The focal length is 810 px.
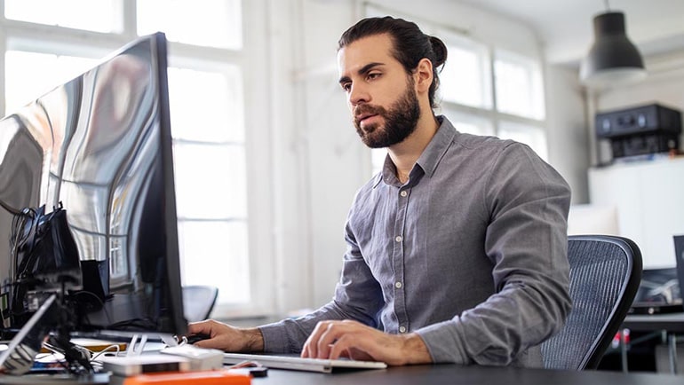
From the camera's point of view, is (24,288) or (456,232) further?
(456,232)

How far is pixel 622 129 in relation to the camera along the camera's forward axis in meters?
6.87

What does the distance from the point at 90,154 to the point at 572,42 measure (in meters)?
6.55

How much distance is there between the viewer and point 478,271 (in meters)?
1.42

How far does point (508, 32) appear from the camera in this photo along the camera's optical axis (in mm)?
6918

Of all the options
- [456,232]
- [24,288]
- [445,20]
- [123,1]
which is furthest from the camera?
[445,20]

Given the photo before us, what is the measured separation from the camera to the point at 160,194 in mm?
938

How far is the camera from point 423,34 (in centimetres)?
172

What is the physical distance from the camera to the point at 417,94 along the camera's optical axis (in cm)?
167

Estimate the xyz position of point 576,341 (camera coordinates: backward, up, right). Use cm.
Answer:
(-143, -26, 41)

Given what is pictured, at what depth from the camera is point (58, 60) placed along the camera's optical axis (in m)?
4.08

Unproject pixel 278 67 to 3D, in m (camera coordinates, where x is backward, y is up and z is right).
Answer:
(-4.91, 0.76, -0.39)

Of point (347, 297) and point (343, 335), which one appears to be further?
point (347, 297)

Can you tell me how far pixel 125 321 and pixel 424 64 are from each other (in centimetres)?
92

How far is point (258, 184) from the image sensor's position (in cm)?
480

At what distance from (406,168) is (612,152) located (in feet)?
19.4

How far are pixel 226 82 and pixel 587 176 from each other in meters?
4.12

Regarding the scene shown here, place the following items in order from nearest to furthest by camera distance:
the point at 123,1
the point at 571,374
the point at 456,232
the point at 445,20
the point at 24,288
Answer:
the point at 571,374
the point at 24,288
the point at 456,232
the point at 123,1
the point at 445,20

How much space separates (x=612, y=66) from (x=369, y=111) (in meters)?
3.97

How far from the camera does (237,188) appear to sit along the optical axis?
15.7 feet

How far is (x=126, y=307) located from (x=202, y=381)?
17 cm

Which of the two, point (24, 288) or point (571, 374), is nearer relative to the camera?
point (571, 374)

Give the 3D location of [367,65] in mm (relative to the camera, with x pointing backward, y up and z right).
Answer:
(-1566, 248, 49)
